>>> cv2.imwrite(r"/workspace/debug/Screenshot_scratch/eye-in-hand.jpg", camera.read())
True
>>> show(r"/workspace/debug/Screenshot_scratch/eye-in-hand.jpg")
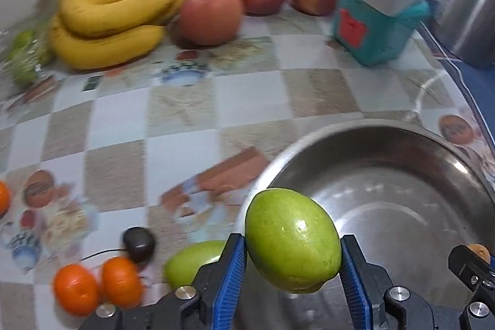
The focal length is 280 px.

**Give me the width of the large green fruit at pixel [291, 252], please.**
approximately 3.8 cm

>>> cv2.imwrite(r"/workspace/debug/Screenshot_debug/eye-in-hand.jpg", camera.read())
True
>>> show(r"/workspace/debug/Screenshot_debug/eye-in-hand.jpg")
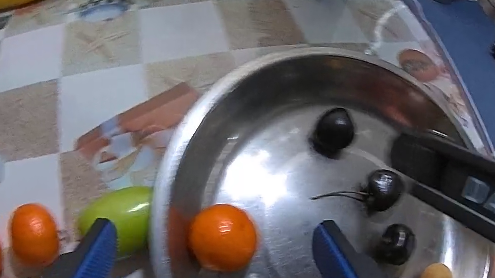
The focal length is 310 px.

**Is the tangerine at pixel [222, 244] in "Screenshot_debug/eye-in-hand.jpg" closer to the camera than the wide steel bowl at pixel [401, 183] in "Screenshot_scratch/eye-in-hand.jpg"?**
yep

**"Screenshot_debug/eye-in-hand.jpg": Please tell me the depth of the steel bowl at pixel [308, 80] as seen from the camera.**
approximately 20.6 cm

